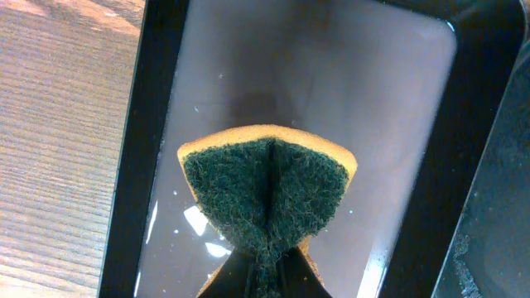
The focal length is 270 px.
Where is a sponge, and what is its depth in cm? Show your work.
Position in the image: (269, 174)
Endpoints: (216, 228), (352, 156)
Span in the image = sqrt((352 - 216)^2 + (228 - 156)^2) = 154 px
True span ≈ 5.0 cm
Distance = focal length * true span / span in the image = 270 * 5.0 / 154 = 8.8 cm
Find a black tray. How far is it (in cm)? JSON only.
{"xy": [486, 21], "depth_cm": 15.2}
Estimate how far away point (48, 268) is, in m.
0.183
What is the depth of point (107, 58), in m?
0.166
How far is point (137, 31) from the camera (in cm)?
16.5
